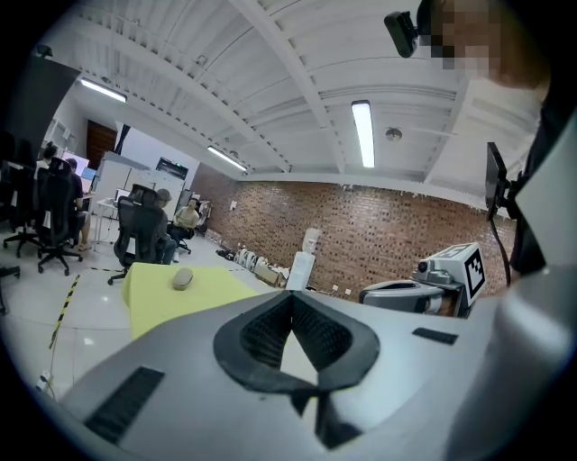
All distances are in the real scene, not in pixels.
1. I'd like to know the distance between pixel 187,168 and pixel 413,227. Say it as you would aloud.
Thirty-two feet
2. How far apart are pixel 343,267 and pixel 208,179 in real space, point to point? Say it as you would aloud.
Twenty-three feet
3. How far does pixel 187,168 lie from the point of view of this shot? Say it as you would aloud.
Twenty-one feet
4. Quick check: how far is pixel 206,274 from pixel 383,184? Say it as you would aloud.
Ten feet
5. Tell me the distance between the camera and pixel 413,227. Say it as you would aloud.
Six feet
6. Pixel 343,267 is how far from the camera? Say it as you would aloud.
Eight feet
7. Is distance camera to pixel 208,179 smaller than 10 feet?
Nope
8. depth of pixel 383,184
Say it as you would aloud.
Seven feet
